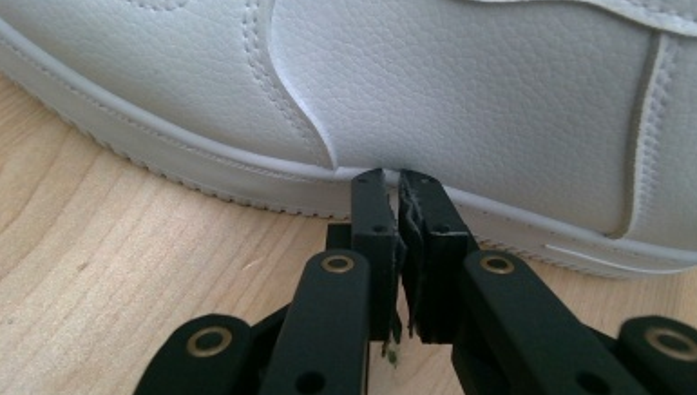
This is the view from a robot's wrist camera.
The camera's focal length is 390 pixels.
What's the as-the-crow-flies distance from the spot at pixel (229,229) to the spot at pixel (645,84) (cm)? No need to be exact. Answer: 12 cm
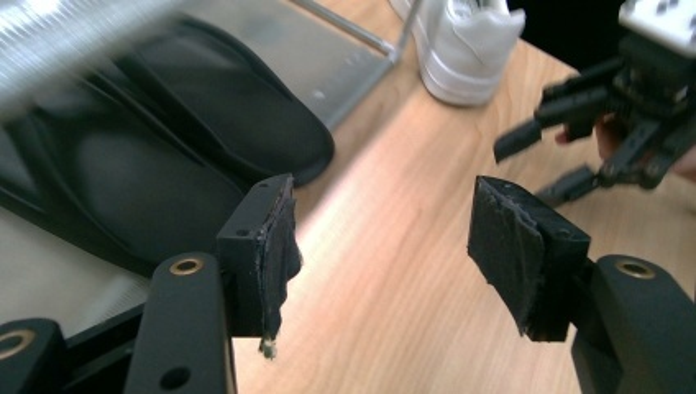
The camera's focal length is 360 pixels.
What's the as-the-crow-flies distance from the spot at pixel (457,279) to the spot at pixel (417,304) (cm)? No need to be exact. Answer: 4 cm
